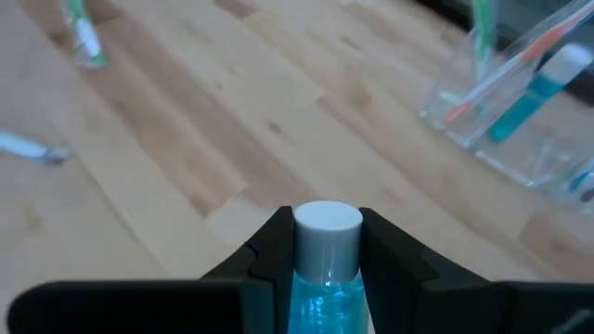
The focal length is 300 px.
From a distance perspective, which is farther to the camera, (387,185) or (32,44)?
(32,44)

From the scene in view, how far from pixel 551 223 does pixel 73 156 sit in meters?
0.415

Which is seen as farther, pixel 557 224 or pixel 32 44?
pixel 32 44

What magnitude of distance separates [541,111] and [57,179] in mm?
477

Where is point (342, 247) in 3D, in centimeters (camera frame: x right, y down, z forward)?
(1.4, 2.3, 9.0)

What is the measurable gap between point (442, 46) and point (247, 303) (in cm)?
41.9

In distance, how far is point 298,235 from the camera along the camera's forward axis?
9.2 cm

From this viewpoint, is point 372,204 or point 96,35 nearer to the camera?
point 372,204

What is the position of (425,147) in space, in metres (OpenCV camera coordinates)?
(0.124, -0.020, 0.292)

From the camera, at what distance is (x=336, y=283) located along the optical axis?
0.093 meters

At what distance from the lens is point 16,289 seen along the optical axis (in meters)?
0.198

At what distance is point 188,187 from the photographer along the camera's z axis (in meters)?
0.246

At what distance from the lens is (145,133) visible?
26.8cm

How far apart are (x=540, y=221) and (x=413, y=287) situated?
0.278 m

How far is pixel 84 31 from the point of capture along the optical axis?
317 millimetres

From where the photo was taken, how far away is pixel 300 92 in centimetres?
31.2

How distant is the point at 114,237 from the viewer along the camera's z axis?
22.1 cm

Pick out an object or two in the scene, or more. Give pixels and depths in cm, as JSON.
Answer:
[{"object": "white cap", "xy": [327, 243], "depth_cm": 8.9}]
